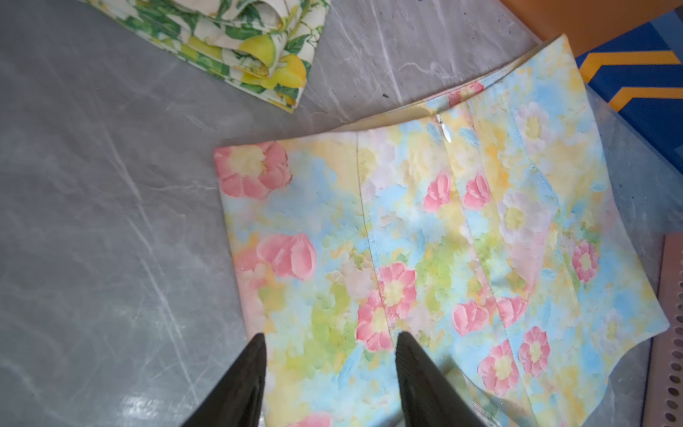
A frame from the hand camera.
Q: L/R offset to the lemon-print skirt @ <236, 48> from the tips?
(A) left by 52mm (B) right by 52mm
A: A
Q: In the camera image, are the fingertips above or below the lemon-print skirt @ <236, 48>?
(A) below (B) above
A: A
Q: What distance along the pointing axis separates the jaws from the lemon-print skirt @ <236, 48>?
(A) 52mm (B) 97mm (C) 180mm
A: B
